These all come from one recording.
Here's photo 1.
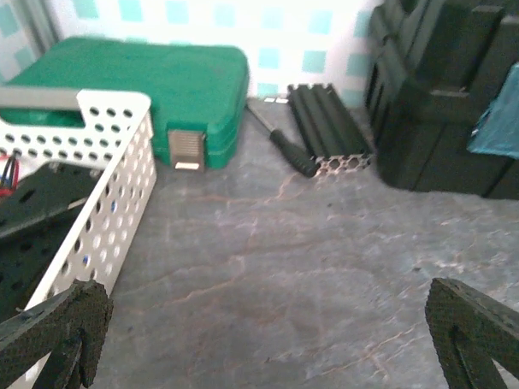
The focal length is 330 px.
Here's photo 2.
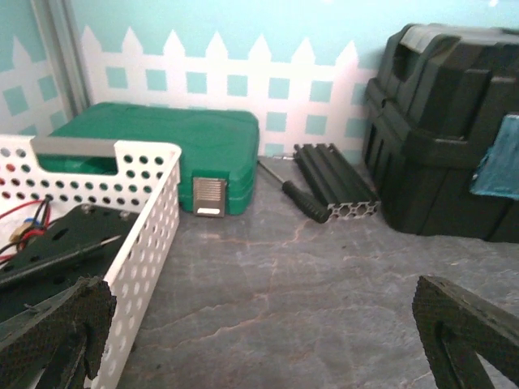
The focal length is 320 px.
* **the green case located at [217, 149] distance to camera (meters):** 0.372
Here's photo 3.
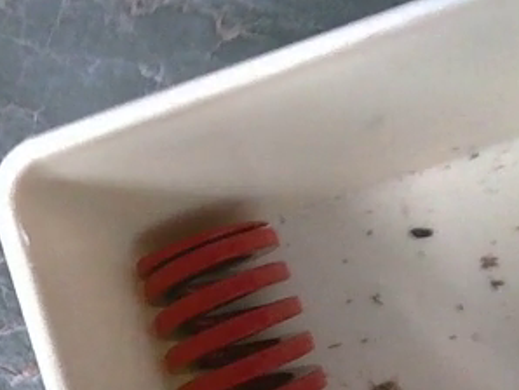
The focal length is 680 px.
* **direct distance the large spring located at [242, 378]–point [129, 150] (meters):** 0.051
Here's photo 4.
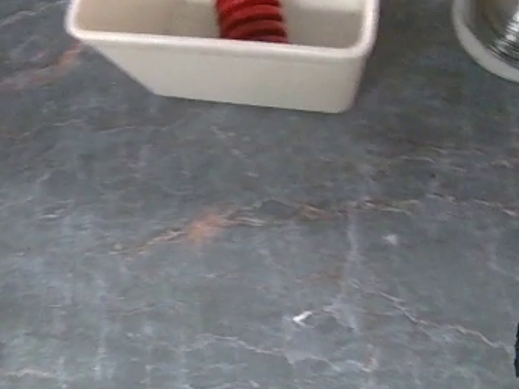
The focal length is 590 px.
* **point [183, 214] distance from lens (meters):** 0.257
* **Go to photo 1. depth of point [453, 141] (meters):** 0.276
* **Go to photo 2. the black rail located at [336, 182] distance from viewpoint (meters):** 0.381
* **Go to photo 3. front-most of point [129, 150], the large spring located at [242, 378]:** point [129, 150]
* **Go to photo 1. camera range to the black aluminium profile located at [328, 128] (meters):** 0.371
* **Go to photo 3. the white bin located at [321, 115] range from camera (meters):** 0.109
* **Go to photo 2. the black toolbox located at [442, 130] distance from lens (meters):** 0.269
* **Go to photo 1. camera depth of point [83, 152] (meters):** 0.323
